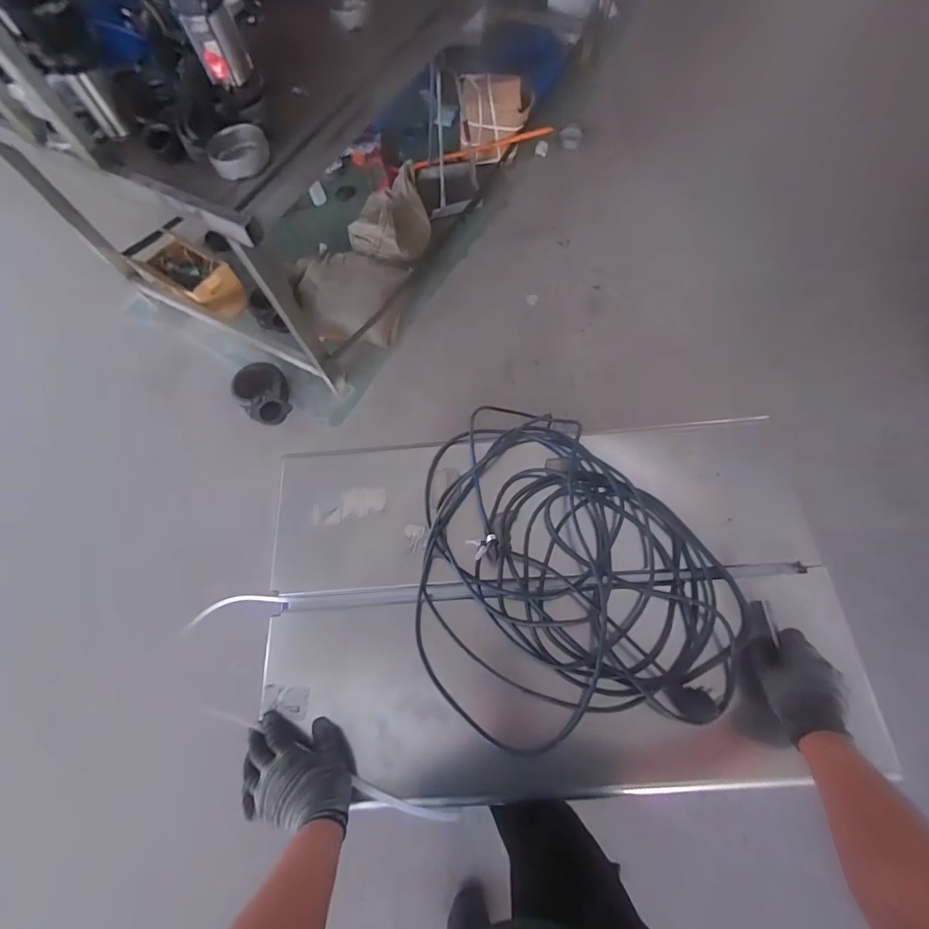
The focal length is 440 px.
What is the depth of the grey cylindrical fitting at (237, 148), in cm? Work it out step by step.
Opposite edges: (206, 152), (270, 152)
Physical size ≈ 15.4 cm
Size in the image = 270 - 206 = 64 px
Depth = focal length * physical size / size in the image = 440 * 15.4 / 64 = 105.9 cm
